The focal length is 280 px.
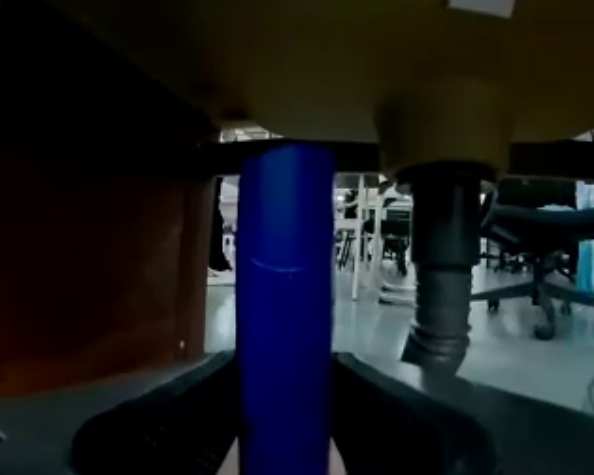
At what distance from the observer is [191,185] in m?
0.370

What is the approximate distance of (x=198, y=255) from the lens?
0.401 metres

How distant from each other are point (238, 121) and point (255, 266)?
0.358m

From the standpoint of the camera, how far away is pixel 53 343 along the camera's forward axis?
0.626 ft

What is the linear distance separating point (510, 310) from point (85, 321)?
5.205ft

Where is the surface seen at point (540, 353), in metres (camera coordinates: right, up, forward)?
(0.696, -0.349, 0.657)

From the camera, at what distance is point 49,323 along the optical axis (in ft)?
0.613

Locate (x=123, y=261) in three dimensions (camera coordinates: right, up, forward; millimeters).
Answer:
(-178, -27, 267)

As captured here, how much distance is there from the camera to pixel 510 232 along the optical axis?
34.95 inches

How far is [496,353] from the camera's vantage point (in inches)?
27.87

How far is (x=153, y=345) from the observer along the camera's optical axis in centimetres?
31.5

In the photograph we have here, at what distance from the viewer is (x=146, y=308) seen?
30.3 cm

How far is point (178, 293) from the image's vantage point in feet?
1.183

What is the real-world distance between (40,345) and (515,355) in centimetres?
99.5

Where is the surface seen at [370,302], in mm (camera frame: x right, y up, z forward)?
(364, -326, 1391)

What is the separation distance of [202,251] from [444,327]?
1.141ft

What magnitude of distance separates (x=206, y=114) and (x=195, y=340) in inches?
13.01
